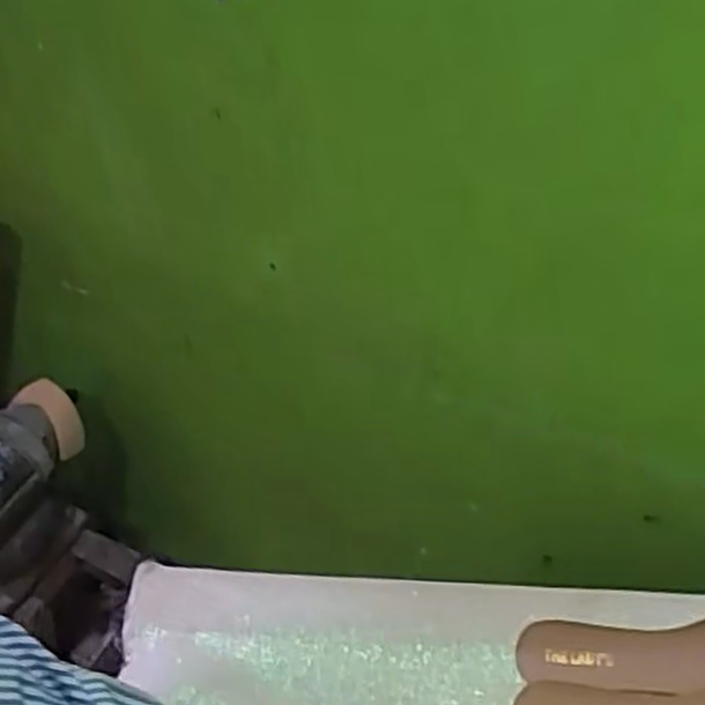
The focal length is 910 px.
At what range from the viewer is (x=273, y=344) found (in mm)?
1132

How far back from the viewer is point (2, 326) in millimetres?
1412

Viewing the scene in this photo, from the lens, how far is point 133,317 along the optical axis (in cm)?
121.0

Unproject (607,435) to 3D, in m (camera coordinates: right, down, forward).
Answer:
(0.264, 0.086, 0.942)

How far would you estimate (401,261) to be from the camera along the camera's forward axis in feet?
3.156

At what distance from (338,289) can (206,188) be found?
0.182 metres

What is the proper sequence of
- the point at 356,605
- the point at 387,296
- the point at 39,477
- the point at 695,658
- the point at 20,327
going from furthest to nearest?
the point at 20,327
the point at 39,477
the point at 387,296
the point at 356,605
the point at 695,658

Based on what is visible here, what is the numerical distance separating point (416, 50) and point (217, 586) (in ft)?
1.514

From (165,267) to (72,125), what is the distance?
19.4cm

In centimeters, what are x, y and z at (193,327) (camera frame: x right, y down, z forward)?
(-20.4, -3.1, 117.5)

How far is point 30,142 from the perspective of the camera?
1114mm

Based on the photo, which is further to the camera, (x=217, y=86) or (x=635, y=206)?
(x=217, y=86)

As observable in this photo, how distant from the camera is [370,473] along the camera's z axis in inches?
46.00

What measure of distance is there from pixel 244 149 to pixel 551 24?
37.1 centimetres

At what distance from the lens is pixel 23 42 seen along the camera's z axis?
1030mm

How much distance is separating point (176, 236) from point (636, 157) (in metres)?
0.561

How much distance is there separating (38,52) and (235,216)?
0.278 m

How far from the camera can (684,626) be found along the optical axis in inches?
23.85

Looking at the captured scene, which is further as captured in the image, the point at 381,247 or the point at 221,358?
the point at 221,358

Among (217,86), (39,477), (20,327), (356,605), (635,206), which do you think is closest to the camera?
(356,605)

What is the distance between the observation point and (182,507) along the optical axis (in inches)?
53.94

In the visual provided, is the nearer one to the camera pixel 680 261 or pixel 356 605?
pixel 356 605

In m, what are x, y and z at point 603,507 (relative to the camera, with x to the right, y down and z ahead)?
(0.272, 0.169, 0.980)
